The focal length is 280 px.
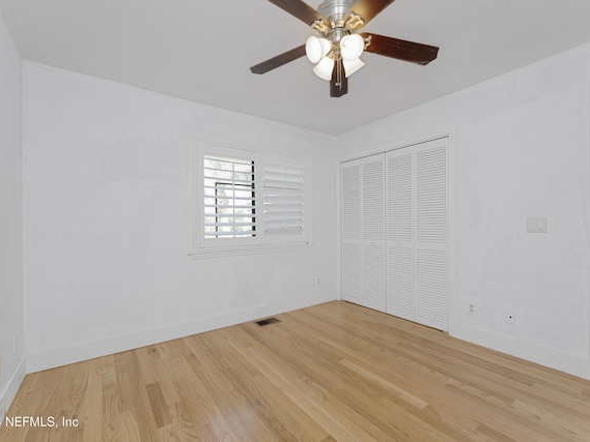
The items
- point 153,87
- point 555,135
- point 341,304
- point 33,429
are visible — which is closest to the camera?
point 33,429

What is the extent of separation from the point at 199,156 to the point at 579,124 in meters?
3.31

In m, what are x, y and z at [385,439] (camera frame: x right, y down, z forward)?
(0.49, 1.18, 1.53)

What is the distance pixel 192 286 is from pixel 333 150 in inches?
108

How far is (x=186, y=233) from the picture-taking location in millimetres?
2979

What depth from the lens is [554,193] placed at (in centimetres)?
227

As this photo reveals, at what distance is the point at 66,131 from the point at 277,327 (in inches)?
107

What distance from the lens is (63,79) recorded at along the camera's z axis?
2.39 m

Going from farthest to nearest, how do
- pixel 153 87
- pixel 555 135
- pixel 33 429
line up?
pixel 153 87 → pixel 555 135 → pixel 33 429

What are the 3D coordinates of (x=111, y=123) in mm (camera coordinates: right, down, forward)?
(-1674, -888, 2590)

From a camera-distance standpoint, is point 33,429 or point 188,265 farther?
point 188,265

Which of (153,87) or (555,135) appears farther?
(153,87)

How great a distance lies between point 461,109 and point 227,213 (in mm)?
2675

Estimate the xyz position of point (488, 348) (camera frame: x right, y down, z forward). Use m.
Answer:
(1.78, 1.17, 2.60)

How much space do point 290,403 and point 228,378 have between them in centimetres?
56

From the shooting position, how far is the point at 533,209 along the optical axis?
93.4 inches

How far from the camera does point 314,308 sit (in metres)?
3.83

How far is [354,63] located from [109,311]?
2.81 m

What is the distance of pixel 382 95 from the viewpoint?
291 centimetres

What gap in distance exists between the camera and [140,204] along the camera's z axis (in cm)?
272

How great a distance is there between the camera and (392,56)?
163 cm

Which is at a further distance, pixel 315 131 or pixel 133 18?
pixel 315 131

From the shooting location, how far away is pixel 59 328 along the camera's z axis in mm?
2351
